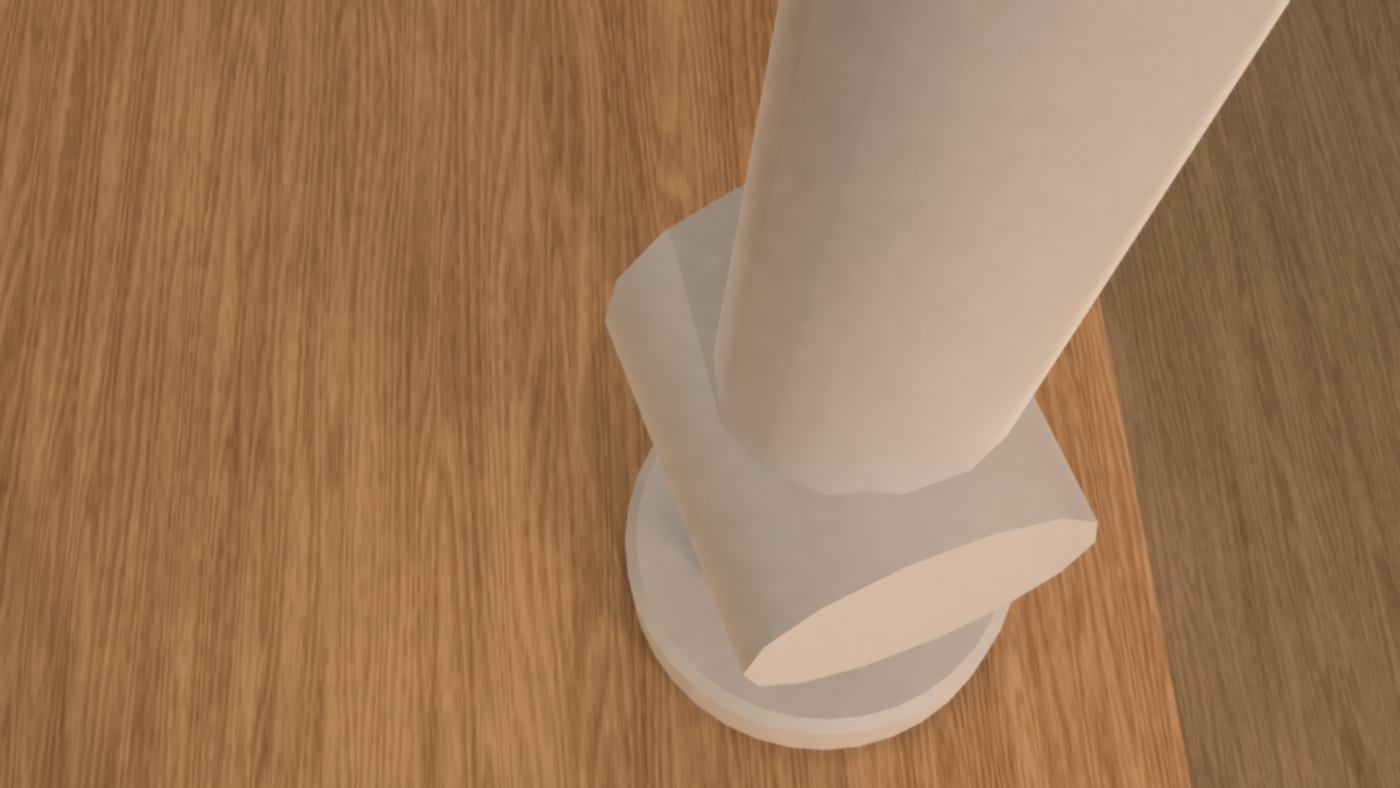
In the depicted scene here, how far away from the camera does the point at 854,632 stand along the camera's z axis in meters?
0.387

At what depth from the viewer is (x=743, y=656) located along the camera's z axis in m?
0.380

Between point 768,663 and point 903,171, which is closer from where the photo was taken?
point 903,171

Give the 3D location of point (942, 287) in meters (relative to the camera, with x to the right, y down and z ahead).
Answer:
(0.043, -0.019, 0.264)

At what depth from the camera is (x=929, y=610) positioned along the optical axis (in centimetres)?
39.7

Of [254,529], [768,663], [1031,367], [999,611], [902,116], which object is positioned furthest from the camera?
[254,529]

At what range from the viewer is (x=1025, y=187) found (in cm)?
23.4

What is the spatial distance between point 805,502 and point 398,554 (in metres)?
0.220

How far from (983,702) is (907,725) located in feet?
0.105

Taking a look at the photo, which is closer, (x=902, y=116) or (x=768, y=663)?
(x=902, y=116)

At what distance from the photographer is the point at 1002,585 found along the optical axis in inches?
15.86

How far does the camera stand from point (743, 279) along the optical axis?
0.320m

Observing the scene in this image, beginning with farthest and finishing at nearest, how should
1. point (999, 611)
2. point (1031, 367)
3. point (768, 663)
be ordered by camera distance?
point (999, 611) → point (768, 663) → point (1031, 367)

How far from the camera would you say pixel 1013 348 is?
28.9 centimetres

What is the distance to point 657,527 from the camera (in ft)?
1.630

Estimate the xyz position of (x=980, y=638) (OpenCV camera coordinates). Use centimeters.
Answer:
(9.0, 7.8, 48.1)

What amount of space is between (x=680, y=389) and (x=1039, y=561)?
0.342 feet

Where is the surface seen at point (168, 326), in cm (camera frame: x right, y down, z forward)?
(-20.1, -2.6, 56.8)

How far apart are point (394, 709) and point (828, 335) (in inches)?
10.91

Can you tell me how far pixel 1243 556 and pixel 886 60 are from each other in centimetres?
140.3

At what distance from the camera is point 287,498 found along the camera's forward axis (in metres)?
0.540

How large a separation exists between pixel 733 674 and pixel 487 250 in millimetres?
199

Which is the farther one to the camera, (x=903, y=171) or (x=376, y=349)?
(x=376, y=349)
